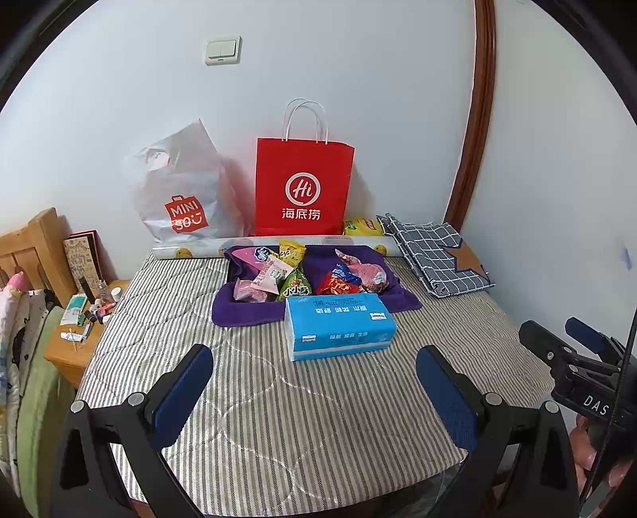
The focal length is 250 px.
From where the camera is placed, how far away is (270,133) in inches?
21.67

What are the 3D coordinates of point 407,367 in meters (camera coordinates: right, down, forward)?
(0.144, 0.140, 0.344)

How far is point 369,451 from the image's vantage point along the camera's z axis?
23.1 cm

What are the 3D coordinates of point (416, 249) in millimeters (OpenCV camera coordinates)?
(255, -69, 573)

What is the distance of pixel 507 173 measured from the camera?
526 millimetres

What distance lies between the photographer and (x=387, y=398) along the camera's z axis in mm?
298

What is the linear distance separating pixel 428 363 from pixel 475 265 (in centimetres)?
65.8

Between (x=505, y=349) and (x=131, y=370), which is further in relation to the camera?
(x=505, y=349)

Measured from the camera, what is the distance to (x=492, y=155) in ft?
1.87

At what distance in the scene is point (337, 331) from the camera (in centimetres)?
32.4

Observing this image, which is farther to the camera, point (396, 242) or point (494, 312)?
point (396, 242)

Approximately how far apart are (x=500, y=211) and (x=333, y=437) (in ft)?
2.51

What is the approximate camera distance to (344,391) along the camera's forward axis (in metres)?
0.30

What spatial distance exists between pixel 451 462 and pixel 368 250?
494mm

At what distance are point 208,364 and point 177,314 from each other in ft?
1.14

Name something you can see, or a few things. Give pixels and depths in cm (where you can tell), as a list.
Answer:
- rolled sheet [199, 251]: 52.3 cm
- red paper bag [305, 187]: 56.1 cm
- striped table [279, 418]: 26.1 cm
- folded checked cloth [434, 255]: 61.9 cm
- cluttered wooden side table [72, 351]
- purple cloth [247, 311]: 37.8 cm

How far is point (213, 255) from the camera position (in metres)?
0.54

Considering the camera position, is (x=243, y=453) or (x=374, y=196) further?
(x=374, y=196)
